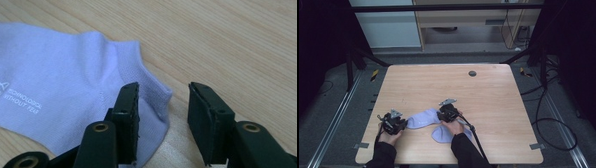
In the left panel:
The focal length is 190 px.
At what distance from the camera does the sock seen at [54, 99] appear? -> 121 millimetres
is the point at [295, 137] closer than 200 millimetres to the camera
Return a boolean. -> true
Tell me the depth offset from the point at [133, 153] to the point at [282, 32]. -> 68 millimetres
I'd like the distance from the camera to the point at [88, 87]. -> 119 millimetres
What's the distance from my viewpoint to the point at [280, 105]? -> 113 millimetres
Depth estimate for the point at [237, 58], please. -> 132 millimetres
Distance of the point at [269, 75] from the lens? -> 124 millimetres
